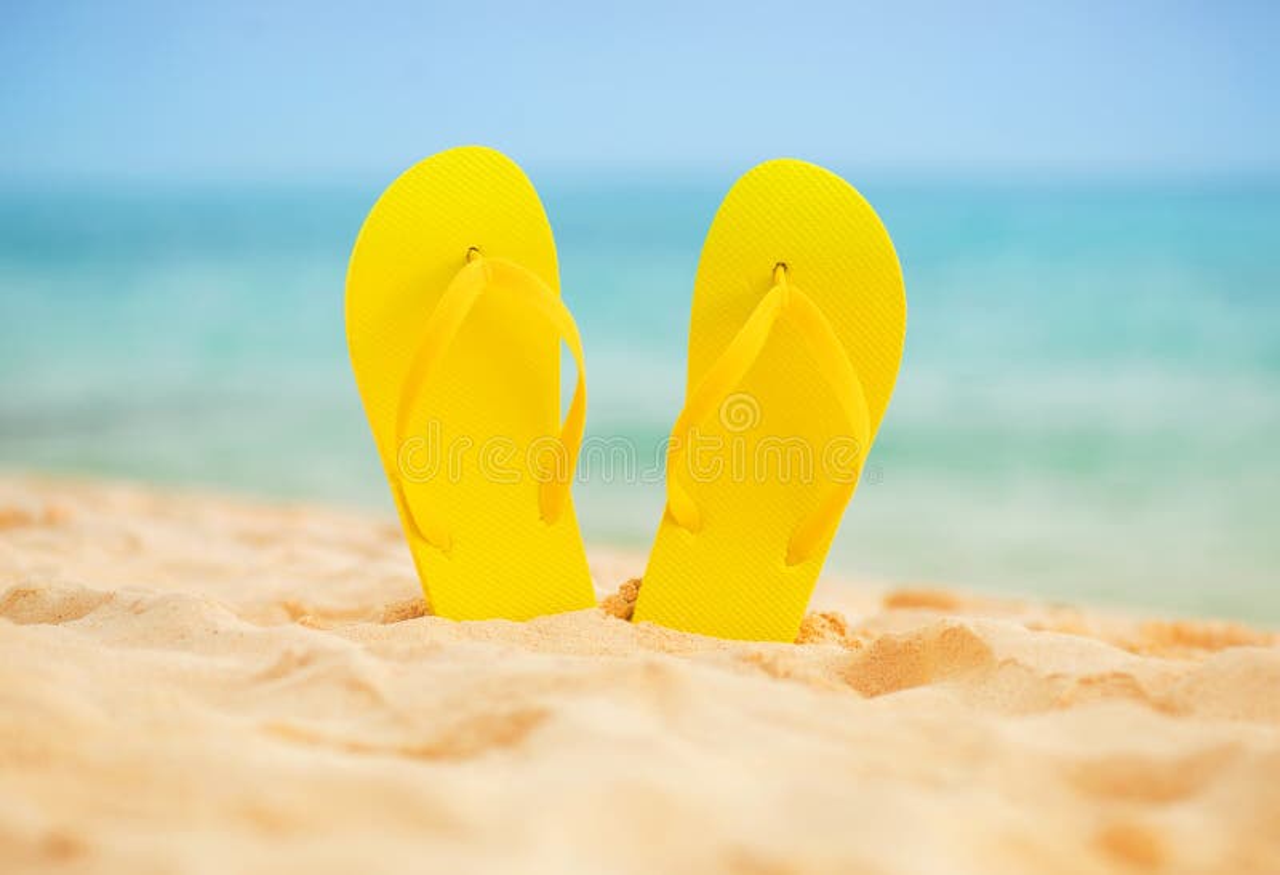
Measured across, the pair of yellow flip flops located at (727, 440) comes to 23.8 centimeters.
The longest visible dimension of the toe thong strap located at (439, 346) is 12.9 centimeters.
The real width of the toe thong strap located at (439, 346) is roughly 7.8 centimeters.
The yellow flip flop located at (775, 400) is roughly 8.7 centimeters across.
The v-shaped strap located at (738, 370) measures 7.8 centimeters across.
The span of the v-shaped strap located at (738, 370) along its longest direction is 12.9 centimeters.
